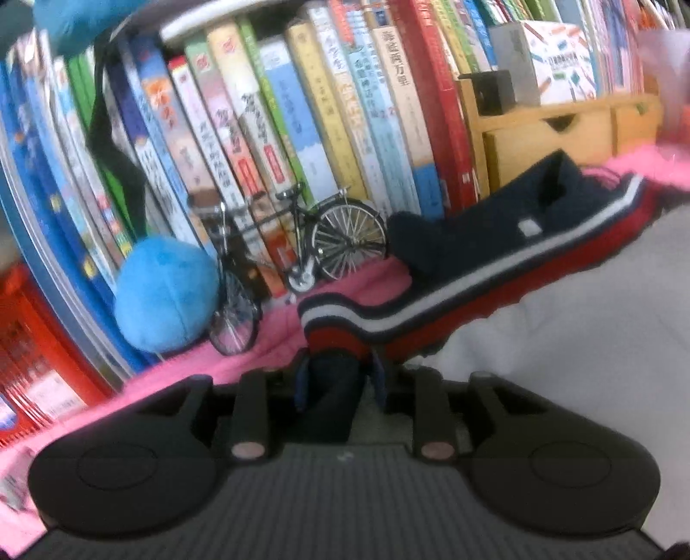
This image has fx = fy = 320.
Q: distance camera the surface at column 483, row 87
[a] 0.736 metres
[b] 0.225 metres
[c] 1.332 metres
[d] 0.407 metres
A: b
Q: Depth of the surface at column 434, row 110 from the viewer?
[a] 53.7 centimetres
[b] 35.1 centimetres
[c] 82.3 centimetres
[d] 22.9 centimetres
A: d
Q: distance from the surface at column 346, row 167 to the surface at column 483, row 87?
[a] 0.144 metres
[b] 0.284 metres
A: a
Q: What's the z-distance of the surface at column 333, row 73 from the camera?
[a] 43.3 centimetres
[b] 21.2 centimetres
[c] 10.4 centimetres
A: b
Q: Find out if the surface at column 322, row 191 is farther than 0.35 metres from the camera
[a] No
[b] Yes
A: a
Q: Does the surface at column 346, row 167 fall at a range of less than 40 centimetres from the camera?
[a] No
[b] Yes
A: b
